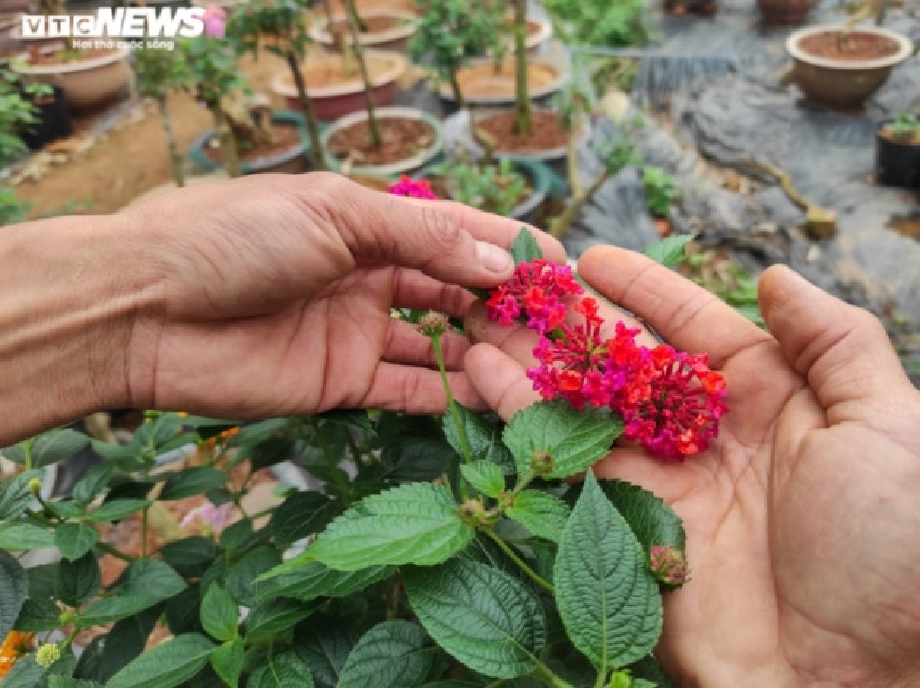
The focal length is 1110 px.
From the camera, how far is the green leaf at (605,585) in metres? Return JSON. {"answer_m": 0.400}
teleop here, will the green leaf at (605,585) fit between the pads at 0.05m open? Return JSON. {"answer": true}
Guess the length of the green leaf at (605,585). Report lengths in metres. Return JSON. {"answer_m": 0.070}
